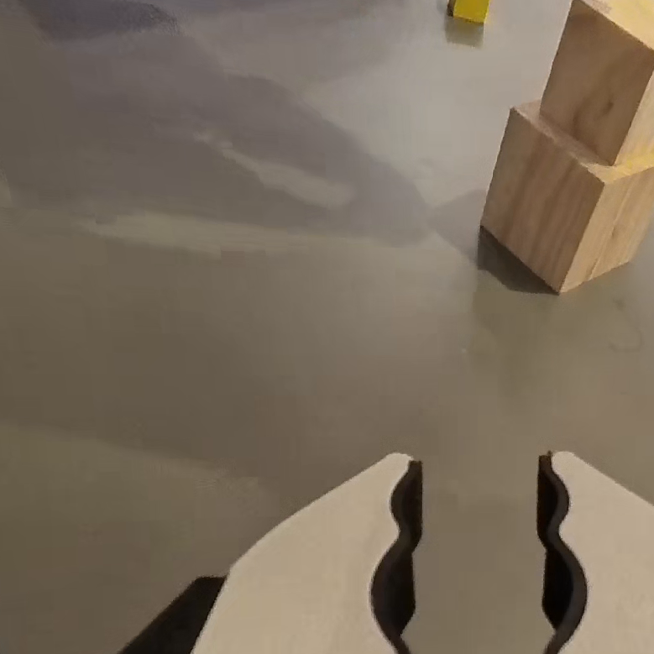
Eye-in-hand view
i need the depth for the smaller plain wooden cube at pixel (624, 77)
About 0.243 m.

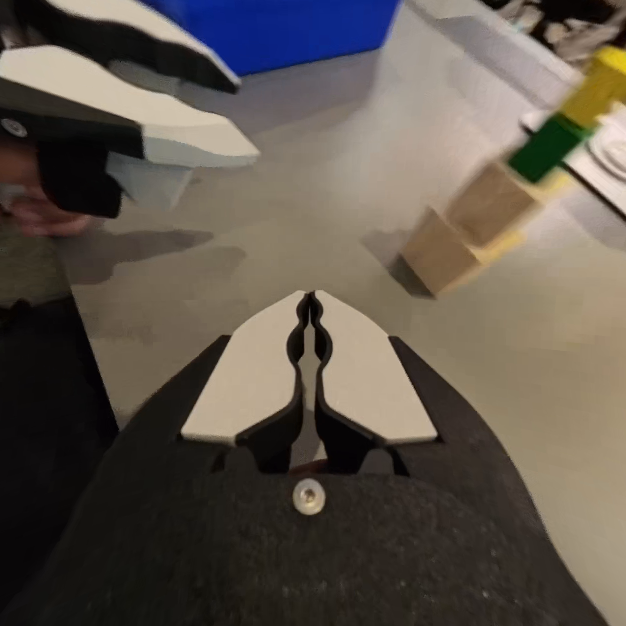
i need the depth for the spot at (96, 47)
About 0.122 m.

